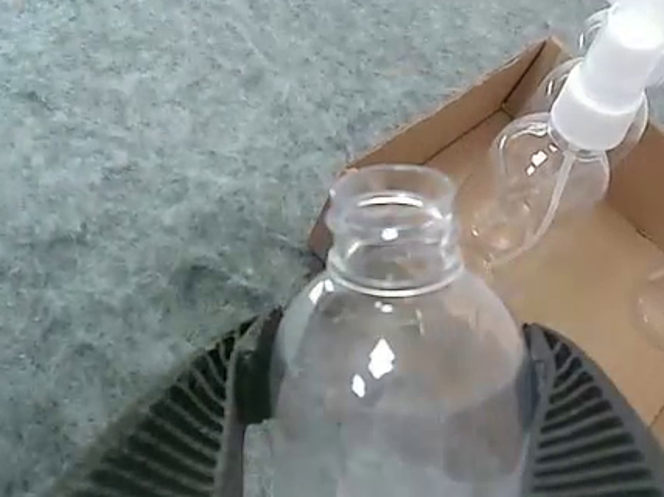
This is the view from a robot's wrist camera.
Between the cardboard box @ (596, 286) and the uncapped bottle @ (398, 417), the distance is 274 mm.
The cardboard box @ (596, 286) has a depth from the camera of 357 mm.
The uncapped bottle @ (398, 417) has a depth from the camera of 114 mm.
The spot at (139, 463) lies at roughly 95 mm from the camera.
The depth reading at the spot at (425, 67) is 424 mm.
